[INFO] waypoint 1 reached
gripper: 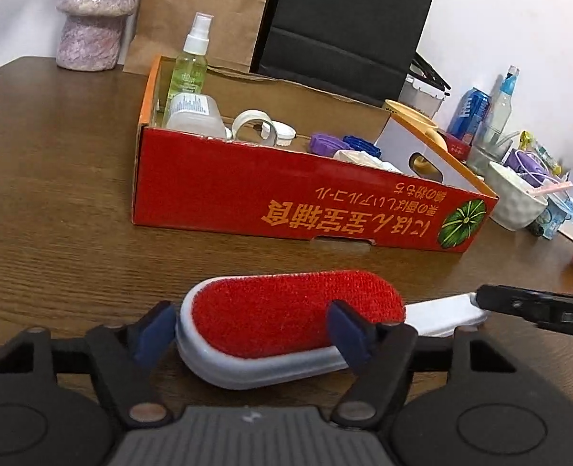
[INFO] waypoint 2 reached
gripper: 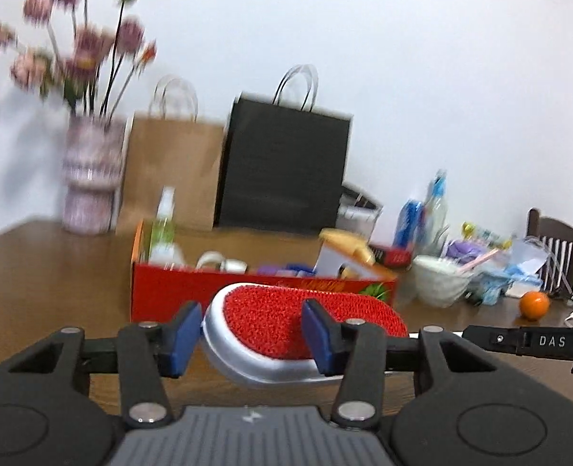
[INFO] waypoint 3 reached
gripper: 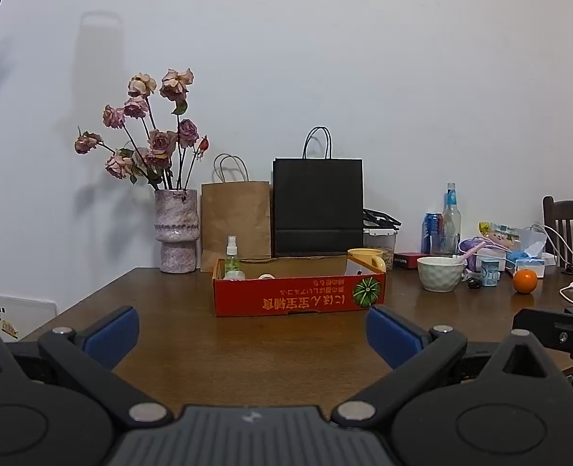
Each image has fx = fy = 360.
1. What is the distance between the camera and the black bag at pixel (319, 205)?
100.1 cm
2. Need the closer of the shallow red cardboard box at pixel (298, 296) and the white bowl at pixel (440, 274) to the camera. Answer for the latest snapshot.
the shallow red cardboard box
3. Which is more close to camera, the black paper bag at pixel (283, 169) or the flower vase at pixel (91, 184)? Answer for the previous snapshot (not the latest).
the flower vase
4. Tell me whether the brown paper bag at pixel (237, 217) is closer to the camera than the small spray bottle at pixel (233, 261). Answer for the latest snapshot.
no
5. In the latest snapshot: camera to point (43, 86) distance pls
99.8 cm
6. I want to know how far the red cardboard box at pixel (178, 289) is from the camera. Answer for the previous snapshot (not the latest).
34.9 cm
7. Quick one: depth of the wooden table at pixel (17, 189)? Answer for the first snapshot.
20.4 cm
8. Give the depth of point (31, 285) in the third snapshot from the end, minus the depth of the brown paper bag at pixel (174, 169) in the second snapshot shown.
-56.2 cm
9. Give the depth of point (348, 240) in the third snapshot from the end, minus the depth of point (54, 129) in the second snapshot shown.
-38.6 cm
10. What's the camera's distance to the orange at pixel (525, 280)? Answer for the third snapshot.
69.9 cm
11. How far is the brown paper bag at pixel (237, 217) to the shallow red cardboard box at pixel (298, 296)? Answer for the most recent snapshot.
45.0 cm
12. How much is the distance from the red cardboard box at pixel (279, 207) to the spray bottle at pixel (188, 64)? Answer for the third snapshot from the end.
17.7 cm
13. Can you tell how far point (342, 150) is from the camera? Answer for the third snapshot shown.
110.2 cm
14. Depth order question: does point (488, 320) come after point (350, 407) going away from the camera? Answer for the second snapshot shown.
yes
